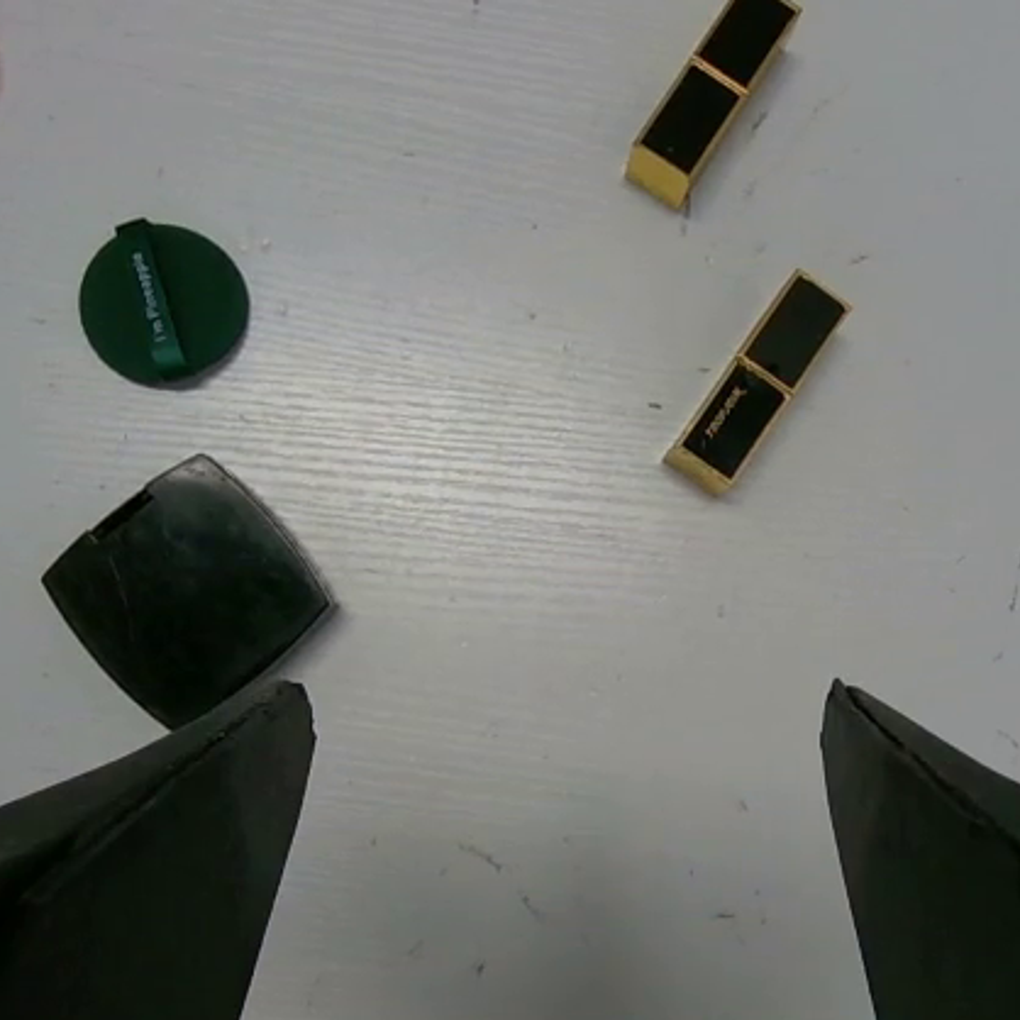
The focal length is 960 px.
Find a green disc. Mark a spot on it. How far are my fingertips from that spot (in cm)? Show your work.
Where the fingertips would meet: at (565, 706), depth: about 14.9 cm
Green disc: at (162, 298), depth: about 30.3 cm
Ahead = object depth - fingertip depth = 30.3 - 14.9 = 15.4 cm
Right of the fingertips: about -13.5 cm
Down from the fingertips: about -11.3 cm
Total distance = sqrt(ahead^2 + right^2 + down^2) = sqrt(15.4^2 + (-13.5)^2 + (-11.3)^2) = 23.4 cm
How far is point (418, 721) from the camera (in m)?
0.315
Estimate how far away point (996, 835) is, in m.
0.087
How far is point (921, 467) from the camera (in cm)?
33.9
